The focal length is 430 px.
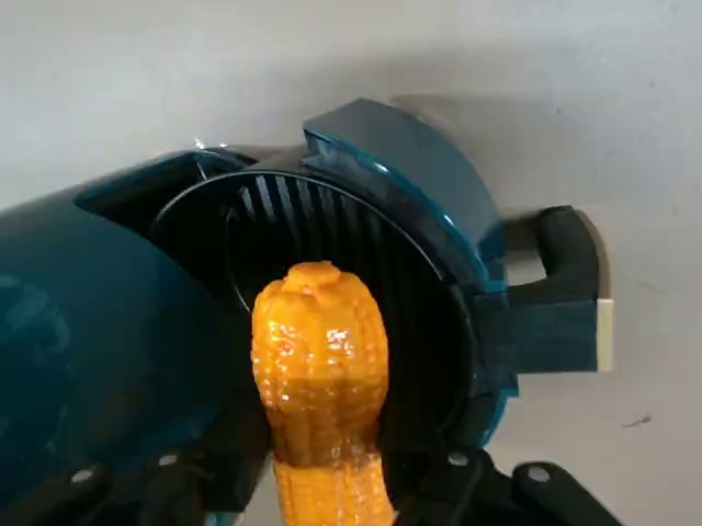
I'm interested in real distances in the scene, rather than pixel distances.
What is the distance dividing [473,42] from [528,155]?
0.073 metres

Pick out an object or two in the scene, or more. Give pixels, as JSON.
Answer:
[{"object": "corn", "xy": [320, 362]}]

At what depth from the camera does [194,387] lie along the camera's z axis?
0.184 m

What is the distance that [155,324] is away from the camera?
0.588 ft

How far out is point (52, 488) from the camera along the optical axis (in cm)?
8.7

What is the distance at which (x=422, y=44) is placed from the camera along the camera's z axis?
9.80 inches

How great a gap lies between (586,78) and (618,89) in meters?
0.018

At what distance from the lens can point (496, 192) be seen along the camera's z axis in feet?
0.897

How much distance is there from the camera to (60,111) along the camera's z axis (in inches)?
13.86

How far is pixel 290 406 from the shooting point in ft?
0.395

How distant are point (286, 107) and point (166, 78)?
0.098 metres

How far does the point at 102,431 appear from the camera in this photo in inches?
5.85

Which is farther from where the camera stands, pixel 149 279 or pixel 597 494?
pixel 597 494

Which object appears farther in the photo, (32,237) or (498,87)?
(498,87)

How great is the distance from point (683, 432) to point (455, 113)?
0.925ft

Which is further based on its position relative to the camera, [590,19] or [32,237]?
[590,19]

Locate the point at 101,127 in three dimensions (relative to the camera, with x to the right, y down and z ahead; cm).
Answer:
(-20.9, -11.6, 34.7)

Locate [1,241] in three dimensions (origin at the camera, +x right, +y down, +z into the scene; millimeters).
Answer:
(-144, -11, 172)
